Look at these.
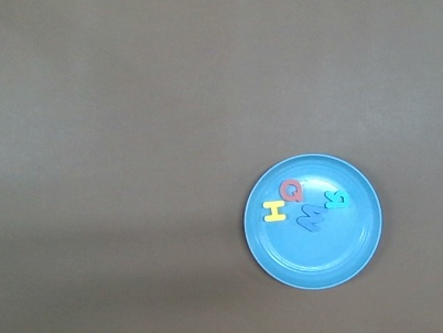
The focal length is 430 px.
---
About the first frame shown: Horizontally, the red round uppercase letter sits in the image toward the right.
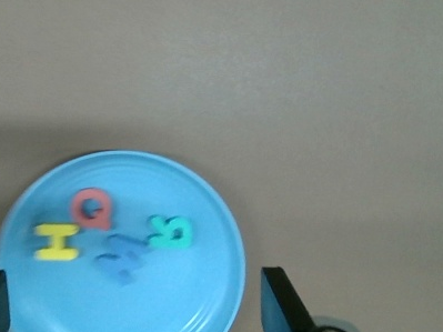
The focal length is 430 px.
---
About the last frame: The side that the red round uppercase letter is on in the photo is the left.
